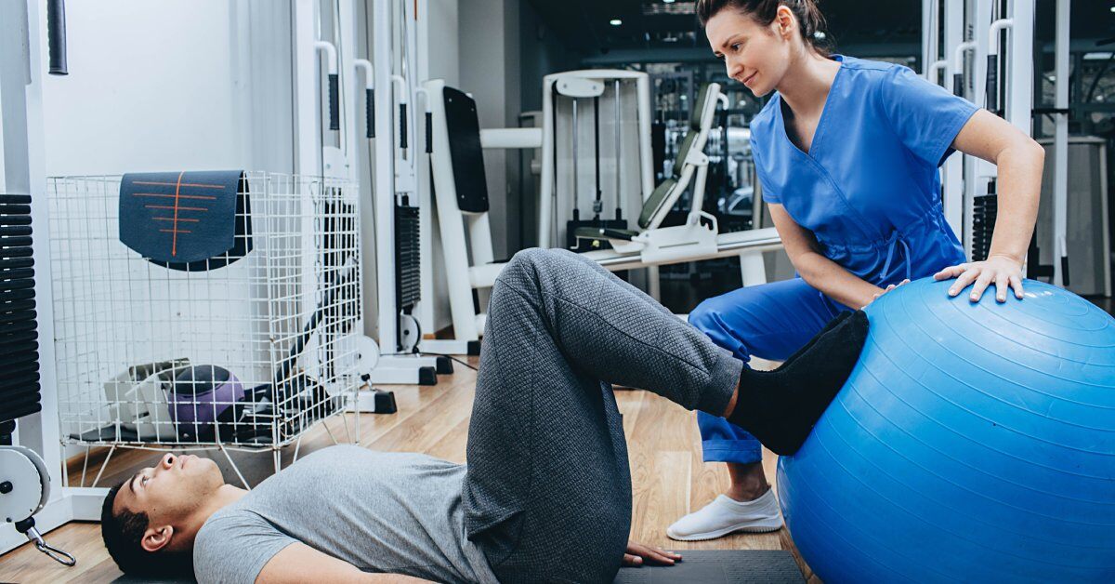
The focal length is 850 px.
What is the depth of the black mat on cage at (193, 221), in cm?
170.0
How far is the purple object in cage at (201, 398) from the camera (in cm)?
189.4
